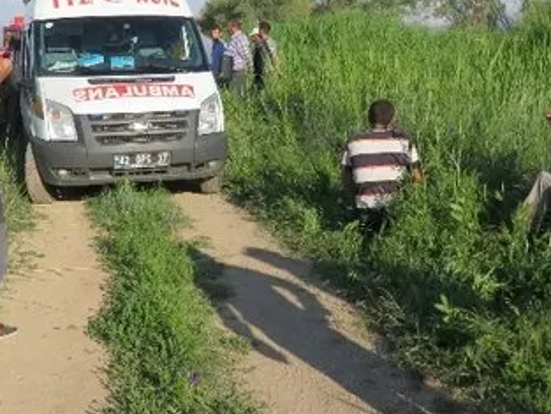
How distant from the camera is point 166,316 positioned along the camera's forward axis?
5100mm

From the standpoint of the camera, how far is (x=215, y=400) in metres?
4.14

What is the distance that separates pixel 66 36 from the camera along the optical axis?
961cm

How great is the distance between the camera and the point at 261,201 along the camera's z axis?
8770 millimetres

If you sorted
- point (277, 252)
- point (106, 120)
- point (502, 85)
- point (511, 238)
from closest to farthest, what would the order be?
point (511, 238), point (277, 252), point (106, 120), point (502, 85)

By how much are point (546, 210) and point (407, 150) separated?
4.12 feet

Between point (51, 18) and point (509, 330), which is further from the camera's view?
point (51, 18)

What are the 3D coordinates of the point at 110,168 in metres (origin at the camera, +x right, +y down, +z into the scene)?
(-1.66, -0.39, 8.66)

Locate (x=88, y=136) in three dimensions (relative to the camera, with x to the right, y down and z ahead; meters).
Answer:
(-1.85, -0.70, 8.53)

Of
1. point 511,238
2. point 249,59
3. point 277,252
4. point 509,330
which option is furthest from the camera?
point 249,59

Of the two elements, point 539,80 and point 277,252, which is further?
point 539,80

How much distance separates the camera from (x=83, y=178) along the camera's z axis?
28.3 feet

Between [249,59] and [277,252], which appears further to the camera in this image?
[249,59]

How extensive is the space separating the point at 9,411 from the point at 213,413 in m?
0.99

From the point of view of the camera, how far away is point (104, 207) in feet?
27.3

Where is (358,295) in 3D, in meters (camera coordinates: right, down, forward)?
(0.53, 0.57, 5.86)

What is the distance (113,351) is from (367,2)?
143 feet

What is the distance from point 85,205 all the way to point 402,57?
6022 mm

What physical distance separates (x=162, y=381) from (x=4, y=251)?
148cm

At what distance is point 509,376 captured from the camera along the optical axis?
4232 mm

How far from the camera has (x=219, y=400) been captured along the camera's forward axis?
4144 mm

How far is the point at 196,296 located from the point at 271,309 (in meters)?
0.50

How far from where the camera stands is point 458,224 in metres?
6.00
